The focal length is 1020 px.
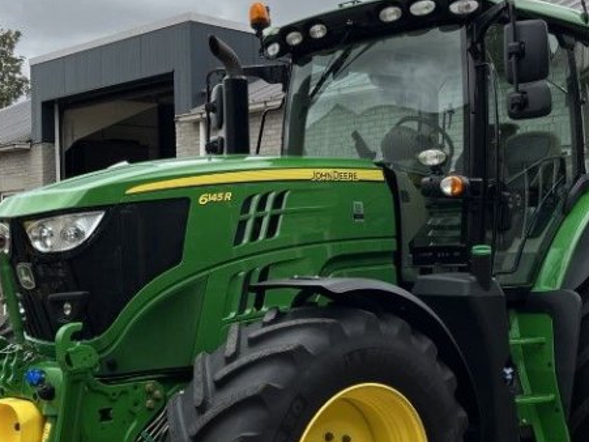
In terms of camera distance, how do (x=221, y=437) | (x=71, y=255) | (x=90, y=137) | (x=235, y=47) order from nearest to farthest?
(x=221, y=437) < (x=71, y=255) < (x=235, y=47) < (x=90, y=137)

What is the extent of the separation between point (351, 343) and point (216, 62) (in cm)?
1063

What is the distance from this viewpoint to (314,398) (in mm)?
3652

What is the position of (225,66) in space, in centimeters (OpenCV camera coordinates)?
(-34, -77, 515)

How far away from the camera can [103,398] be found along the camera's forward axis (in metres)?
4.03

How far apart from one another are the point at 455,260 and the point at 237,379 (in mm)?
1694

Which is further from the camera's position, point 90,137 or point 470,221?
point 90,137

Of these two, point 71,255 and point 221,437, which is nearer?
point 221,437

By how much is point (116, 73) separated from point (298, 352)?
1208 centimetres

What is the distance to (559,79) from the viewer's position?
5619mm

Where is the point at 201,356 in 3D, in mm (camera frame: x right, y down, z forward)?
(-343, 500, 3766)

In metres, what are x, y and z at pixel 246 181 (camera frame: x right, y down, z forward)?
(-0.20, -0.17, 4.37)

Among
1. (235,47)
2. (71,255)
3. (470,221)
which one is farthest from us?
(235,47)

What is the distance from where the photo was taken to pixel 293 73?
568cm

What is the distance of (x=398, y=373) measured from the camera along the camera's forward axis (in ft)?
12.9

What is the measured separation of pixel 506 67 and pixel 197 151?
365 inches

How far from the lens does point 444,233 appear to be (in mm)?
4963

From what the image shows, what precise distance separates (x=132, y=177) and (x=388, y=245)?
1.31 meters

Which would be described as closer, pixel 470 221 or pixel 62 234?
pixel 62 234

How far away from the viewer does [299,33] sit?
5.50 metres

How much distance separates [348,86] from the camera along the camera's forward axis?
535 cm

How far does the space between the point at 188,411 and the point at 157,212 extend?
0.92 metres

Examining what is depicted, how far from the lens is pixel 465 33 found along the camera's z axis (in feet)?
16.4
